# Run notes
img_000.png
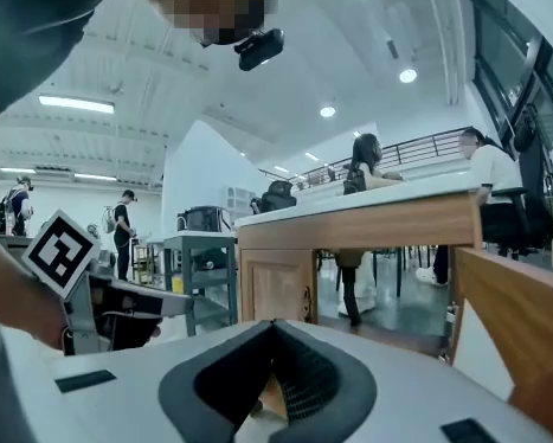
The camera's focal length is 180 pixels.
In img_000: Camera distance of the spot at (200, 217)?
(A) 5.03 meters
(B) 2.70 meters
B
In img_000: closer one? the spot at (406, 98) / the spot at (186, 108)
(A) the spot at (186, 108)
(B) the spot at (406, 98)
A
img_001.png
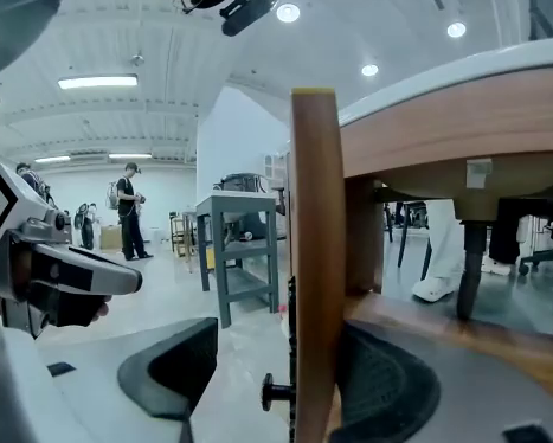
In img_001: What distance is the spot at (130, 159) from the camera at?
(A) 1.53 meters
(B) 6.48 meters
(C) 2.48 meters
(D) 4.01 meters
D
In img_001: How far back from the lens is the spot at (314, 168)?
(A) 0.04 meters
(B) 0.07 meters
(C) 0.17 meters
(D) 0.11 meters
B
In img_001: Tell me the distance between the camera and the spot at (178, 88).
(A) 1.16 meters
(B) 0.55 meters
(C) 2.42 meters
C
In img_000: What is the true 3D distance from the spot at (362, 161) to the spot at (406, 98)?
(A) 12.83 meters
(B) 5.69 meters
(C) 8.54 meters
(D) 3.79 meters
B
